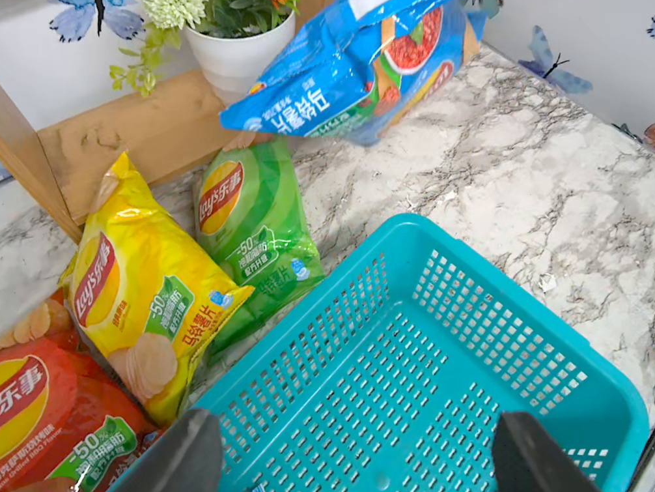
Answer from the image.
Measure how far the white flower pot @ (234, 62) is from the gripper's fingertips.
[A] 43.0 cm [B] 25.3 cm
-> A
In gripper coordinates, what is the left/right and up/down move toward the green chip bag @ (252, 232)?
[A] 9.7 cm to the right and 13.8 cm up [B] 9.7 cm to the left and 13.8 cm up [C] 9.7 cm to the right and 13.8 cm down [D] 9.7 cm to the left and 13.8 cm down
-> D
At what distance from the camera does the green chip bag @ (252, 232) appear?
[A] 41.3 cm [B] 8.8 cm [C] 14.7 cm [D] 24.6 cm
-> A
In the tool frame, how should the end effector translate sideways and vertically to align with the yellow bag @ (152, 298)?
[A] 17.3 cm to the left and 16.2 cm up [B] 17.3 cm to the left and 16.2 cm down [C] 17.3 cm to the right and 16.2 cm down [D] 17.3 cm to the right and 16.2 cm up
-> B
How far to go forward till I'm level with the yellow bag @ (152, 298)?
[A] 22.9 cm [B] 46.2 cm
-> A
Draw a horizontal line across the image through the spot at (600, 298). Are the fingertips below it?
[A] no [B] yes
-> B
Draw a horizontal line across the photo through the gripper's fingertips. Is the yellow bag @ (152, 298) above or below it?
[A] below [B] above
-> B
